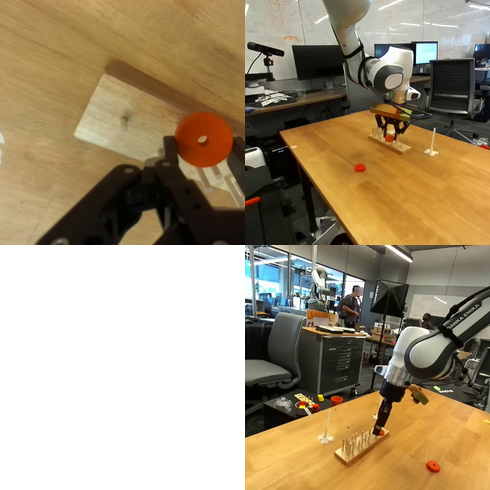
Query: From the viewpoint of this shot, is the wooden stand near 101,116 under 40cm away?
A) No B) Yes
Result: B)
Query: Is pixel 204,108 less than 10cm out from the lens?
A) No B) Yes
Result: A)
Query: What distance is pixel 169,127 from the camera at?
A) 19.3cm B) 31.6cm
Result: A)
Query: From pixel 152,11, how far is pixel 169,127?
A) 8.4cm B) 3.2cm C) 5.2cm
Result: A)
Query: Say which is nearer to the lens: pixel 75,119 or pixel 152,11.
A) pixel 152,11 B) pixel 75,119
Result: A)
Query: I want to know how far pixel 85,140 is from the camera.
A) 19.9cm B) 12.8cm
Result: A)
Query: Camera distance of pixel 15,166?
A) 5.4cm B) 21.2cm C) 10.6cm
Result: B)
